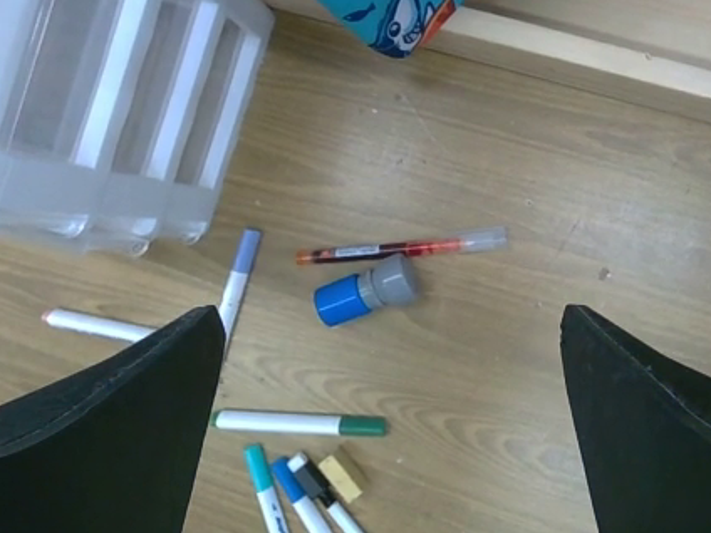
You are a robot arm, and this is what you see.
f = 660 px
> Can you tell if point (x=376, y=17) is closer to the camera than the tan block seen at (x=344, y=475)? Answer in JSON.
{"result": true}
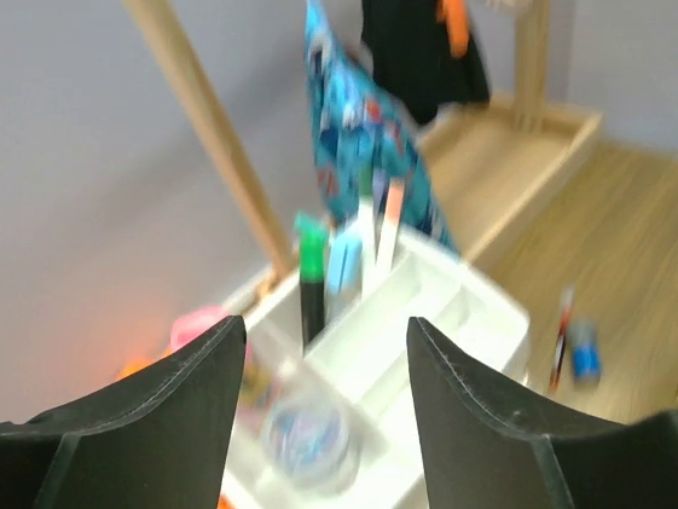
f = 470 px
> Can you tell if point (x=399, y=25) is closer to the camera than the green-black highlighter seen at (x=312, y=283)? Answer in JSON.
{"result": false}
